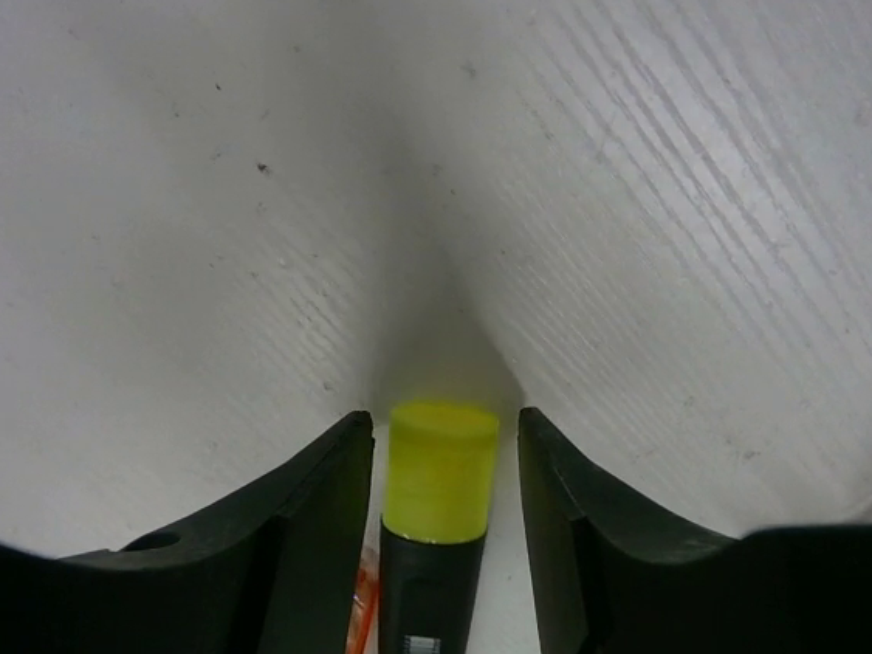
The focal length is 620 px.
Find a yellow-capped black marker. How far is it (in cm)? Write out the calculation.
Location: (443, 445)
Edges: (381, 553), (480, 561)
Apparent size = √((480 - 381)² + (561 - 553)²) = 99 px
Actual size ≈ 2.5 cm
Distance = focal length × actual size / apparent size = 620 × 2.5 / 99 = 15.7 cm
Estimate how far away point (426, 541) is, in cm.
15.0
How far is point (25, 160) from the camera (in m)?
0.133
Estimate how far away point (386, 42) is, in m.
0.121
